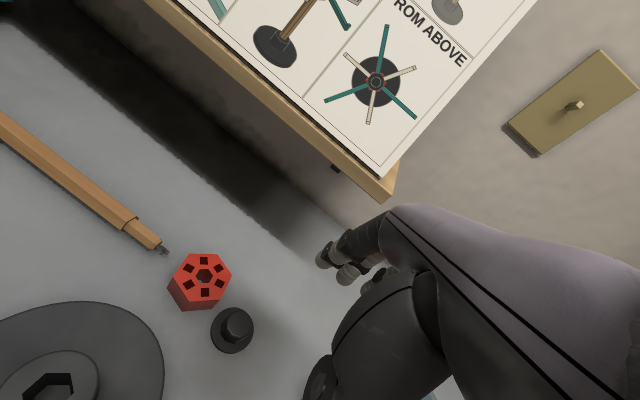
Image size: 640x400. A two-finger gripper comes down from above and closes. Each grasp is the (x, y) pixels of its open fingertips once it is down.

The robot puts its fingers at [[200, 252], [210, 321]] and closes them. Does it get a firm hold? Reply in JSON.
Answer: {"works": true}

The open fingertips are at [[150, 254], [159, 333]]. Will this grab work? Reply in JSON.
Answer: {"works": false, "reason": "slips"}

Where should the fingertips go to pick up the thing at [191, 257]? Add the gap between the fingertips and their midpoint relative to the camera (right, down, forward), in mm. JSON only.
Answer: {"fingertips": [[167, 266], [226, 301]], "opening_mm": 79, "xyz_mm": [-144, 100, 319]}

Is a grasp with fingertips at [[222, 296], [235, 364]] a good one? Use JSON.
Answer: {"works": false, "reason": "blocked"}

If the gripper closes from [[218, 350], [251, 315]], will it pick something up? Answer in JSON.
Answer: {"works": true}

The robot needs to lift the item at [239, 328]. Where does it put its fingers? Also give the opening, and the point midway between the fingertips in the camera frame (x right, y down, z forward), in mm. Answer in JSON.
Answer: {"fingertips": [[216, 353], [251, 311]], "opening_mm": 60, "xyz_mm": [-98, 152, 313]}

